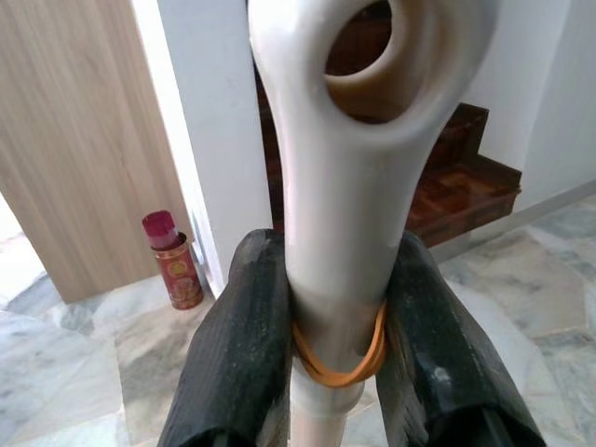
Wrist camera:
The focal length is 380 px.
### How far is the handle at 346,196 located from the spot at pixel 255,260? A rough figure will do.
About 25 millimetres.

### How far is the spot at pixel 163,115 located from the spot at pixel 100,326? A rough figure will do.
About 667 millimetres.

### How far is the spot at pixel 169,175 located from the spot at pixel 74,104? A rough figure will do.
About 311 millimetres.

